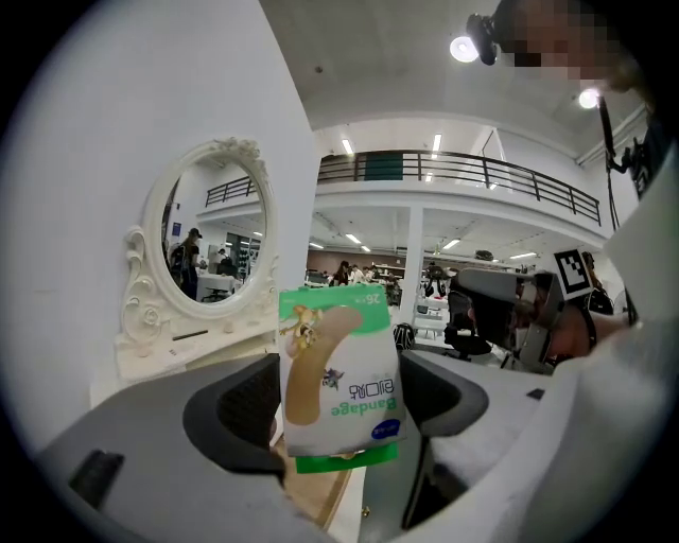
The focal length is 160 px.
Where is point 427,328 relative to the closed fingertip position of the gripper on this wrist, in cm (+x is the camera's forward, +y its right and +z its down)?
(252.1, 156.6, 98.4)

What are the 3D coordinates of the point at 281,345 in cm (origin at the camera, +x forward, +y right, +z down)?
(10.4, -4.2, 5.2)

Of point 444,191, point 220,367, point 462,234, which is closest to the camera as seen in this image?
point 220,367

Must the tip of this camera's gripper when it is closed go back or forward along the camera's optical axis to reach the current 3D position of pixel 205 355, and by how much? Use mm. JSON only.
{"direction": "forward", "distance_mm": 270}

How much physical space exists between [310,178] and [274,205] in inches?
19.64

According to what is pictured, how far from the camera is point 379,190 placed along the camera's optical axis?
2.637 metres

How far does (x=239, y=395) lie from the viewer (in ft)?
0.203

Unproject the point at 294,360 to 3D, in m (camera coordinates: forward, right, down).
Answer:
(0.101, -0.033, 0.062)

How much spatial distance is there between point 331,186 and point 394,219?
1.605 m

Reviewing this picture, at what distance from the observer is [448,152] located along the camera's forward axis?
2.455m

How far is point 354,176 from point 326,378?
3.569 m

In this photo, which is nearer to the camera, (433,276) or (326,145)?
(433,276)

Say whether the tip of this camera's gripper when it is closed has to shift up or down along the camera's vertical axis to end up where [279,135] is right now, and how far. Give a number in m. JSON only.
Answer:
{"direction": "up", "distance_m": 0.765}

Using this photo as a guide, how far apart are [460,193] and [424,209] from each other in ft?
2.238

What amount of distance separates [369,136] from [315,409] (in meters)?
5.633

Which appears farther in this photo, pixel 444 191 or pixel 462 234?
pixel 462 234

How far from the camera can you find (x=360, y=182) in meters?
2.764

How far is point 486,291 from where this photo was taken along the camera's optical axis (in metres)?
0.158

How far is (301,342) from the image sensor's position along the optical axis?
10.5cm

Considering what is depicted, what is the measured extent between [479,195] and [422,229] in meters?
1.169

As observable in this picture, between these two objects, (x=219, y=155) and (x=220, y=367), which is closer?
(x=220, y=367)

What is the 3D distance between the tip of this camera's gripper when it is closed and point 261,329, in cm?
62.7

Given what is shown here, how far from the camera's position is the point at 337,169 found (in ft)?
10.360

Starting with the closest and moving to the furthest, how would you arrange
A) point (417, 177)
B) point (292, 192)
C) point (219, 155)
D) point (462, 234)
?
point (219, 155), point (292, 192), point (417, 177), point (462, 234)

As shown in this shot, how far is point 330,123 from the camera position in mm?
3319

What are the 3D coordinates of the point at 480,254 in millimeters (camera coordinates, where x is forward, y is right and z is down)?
(2414, 2587, -332)

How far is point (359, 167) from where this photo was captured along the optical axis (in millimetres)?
2988
